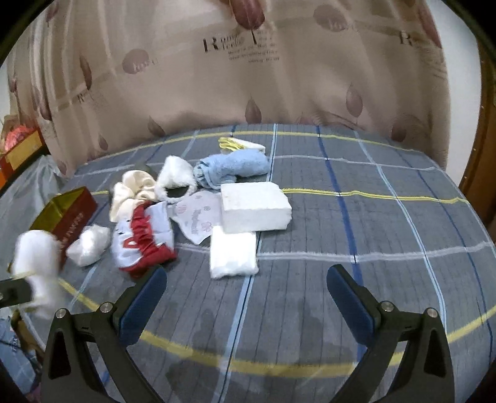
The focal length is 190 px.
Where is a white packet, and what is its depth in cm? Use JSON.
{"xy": [88, 248], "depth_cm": 18.1}
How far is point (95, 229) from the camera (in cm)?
20.1
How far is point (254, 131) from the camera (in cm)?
42.9
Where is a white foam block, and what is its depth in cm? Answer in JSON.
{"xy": [254, 206], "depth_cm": 18.7}
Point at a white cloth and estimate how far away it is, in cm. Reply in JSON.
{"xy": [136, 188], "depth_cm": 25.4}
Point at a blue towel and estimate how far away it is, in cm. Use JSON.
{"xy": [216, 170], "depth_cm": 25.7}
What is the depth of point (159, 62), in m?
0.345
